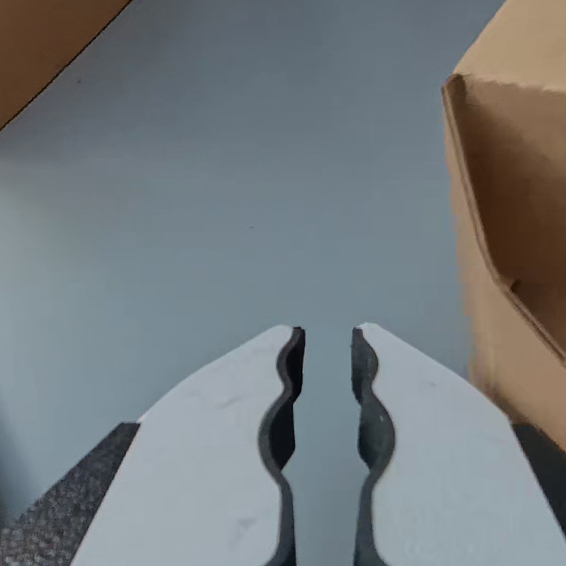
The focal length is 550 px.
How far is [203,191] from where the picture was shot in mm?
256

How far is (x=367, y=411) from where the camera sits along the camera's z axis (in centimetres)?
9.9

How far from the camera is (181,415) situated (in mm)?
94

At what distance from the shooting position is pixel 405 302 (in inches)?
7.85

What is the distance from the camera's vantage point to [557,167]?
0.110 meters
